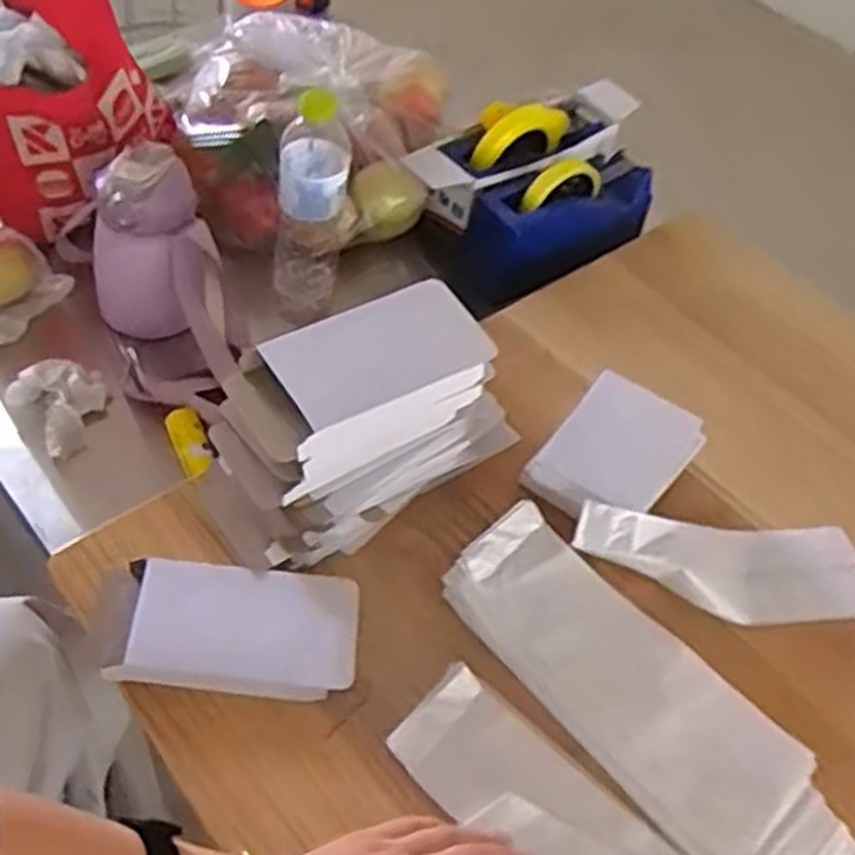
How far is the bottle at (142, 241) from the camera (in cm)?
88.8
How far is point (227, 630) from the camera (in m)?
0.637
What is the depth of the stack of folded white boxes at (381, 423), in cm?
70.1
